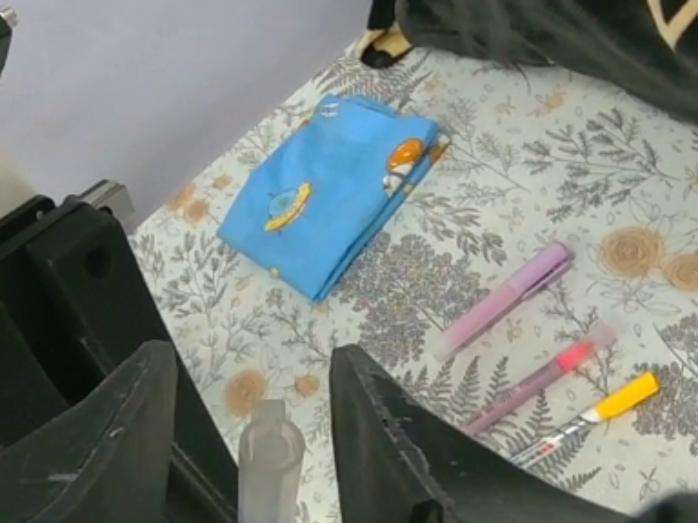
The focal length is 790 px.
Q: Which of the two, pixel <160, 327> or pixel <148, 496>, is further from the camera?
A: pixel <160, 327>
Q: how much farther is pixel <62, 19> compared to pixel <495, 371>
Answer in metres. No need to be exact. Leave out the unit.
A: 0.14
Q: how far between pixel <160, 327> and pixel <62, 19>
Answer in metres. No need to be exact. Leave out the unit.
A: 0.58
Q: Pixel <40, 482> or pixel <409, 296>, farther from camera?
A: pixel <409, 296>
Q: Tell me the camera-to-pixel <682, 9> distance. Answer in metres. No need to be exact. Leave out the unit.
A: 0.48
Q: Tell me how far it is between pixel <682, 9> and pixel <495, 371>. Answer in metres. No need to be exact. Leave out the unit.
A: 0.25
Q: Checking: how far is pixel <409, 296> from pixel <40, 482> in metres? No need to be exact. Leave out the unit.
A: 0.54
